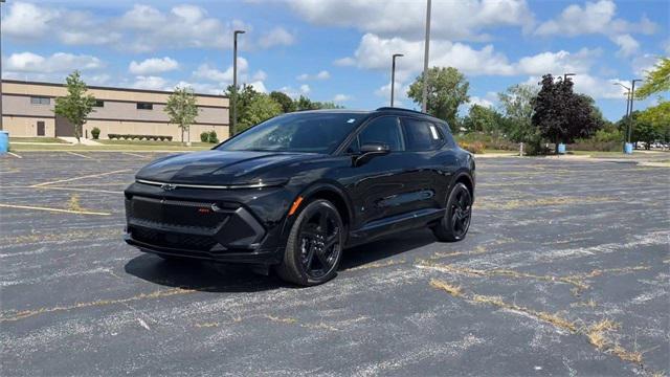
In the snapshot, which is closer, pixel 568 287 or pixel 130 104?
pixel 568 287

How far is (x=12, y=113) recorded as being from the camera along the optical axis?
6450 centimetres

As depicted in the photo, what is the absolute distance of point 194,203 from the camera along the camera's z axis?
15.7 ft

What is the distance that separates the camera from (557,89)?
47844 millimetres

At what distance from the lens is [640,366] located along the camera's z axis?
12.3ft

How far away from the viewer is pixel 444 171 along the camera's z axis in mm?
7305

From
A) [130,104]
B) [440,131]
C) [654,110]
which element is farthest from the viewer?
[130,104]

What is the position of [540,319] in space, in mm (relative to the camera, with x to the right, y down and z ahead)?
(1600, 1022, 4566)

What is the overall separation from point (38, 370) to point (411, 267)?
3.75 meters

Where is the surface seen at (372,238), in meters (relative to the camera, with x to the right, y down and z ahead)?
(0.38, 0.51, 5.98)

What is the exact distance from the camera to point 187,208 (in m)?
4.82

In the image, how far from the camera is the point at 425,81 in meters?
23.8

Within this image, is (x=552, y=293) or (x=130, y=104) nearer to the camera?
(x=552, y=293)

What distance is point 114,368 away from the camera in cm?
348

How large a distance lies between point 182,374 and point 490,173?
787 inches

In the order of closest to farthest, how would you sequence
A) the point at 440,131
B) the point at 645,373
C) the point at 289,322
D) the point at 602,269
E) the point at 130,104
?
the point at 645,373 → the point at 289,322 → the point at 602,269 → the point at 440,131 → the point at 130,104

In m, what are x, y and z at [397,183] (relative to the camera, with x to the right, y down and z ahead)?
(0.67, -0.05, 6.32)

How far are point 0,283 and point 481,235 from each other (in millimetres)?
5884

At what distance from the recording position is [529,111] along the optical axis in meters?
73.6

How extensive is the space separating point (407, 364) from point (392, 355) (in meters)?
0.16

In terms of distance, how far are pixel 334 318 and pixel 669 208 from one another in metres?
10.2

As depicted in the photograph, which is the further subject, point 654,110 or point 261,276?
point 654,110

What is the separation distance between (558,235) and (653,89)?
1294 inches
